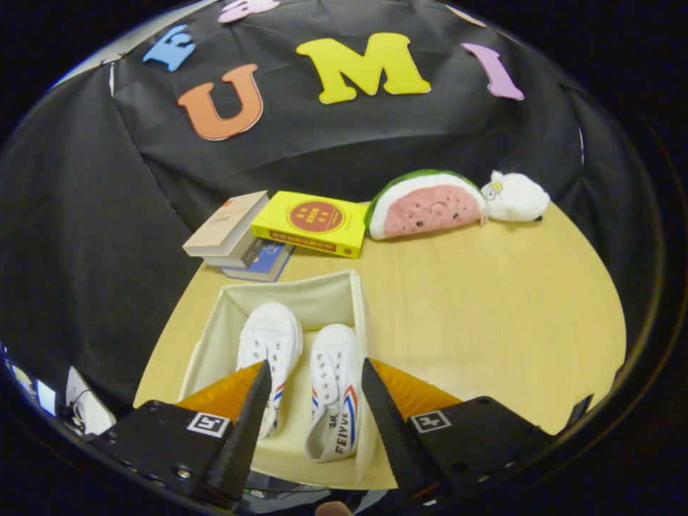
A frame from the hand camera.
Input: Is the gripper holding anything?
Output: No, its jaws are open and it doesn't appear to be holding anything.
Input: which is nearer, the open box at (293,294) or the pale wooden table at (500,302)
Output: open box
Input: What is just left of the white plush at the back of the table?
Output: It is a plush toy shaped like a watermelon slice.
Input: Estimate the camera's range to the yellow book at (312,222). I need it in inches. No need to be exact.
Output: 21
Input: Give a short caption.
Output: Gripper above a tabletop of assorted items
